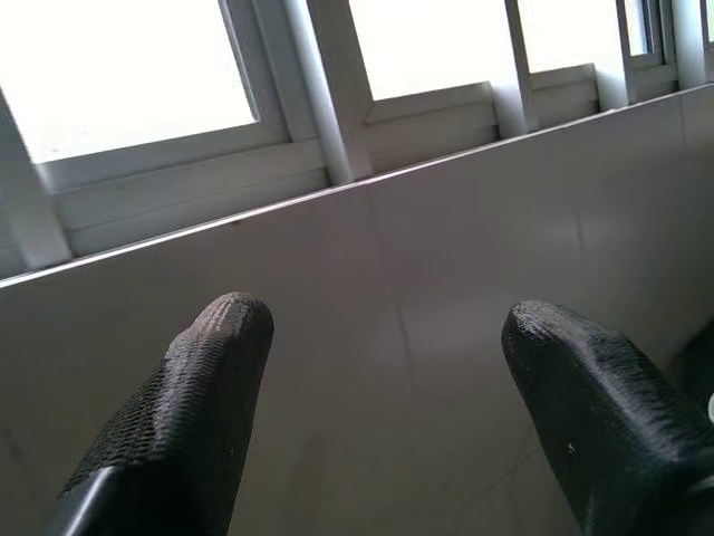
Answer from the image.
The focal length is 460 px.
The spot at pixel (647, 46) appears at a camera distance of 61.6 centimeters.
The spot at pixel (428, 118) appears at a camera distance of 40.6 centimeters.
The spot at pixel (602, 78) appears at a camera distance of 53.4 centimeters.
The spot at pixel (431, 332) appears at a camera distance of 30.1 centimeters.
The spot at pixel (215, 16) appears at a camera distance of 31.7 centimeters.
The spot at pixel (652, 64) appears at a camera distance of 61.2 centimeters.
